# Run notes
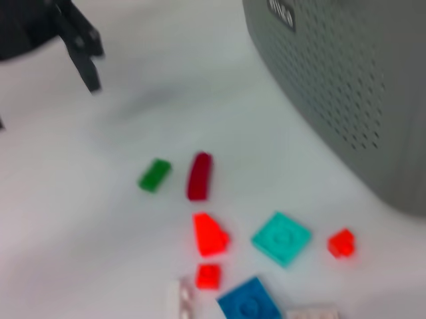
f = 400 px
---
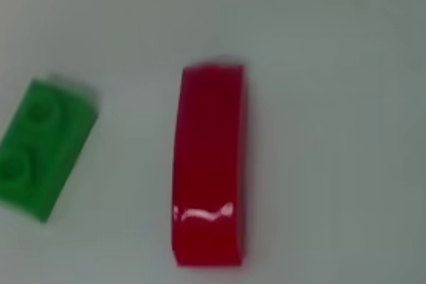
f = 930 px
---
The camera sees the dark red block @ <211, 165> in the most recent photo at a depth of 21.7 centimetres.
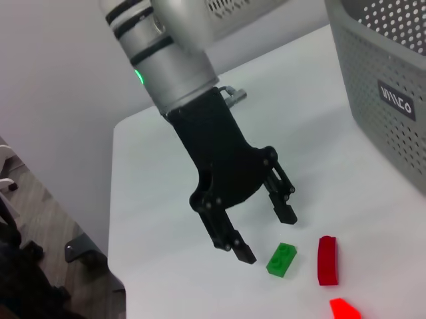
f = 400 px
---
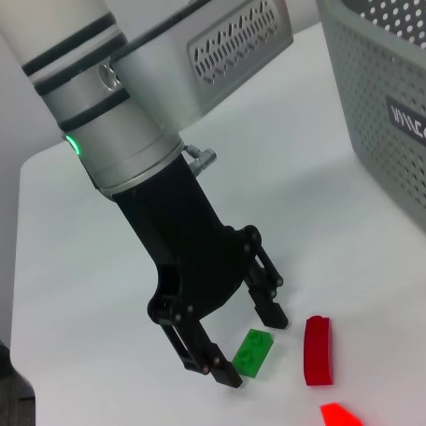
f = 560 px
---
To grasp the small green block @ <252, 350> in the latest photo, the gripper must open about 1.7 centimetres.
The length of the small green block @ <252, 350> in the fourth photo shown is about 3.4 centimetres.
